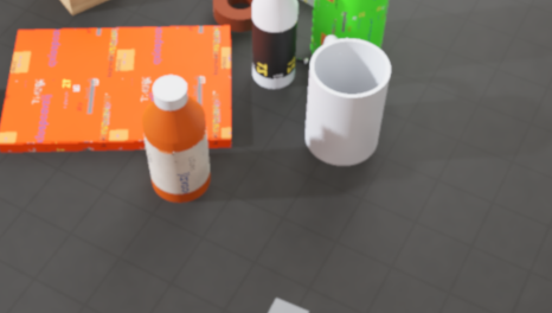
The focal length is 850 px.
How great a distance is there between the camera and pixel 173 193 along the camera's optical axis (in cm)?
83.3

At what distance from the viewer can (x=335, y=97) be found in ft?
2.619

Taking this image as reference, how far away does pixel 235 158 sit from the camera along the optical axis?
2.884ft

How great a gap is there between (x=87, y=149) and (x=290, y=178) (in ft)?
0.702

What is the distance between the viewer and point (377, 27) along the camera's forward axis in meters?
0.907

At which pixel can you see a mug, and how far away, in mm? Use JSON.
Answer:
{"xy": [344, 116], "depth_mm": 815}

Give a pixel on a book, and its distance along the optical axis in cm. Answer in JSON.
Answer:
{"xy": [110, 85], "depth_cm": 91.8}

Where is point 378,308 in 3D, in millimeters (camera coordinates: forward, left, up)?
(775, -94, -139)

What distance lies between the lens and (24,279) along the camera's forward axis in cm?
78.8

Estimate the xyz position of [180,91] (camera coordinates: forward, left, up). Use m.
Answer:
(0.753, 0.084, 0.057)

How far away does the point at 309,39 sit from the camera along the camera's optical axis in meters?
0.985

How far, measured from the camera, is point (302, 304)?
77.7 centimetres

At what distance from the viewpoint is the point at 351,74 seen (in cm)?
87.3

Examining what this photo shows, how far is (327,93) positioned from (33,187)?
311 millimetres
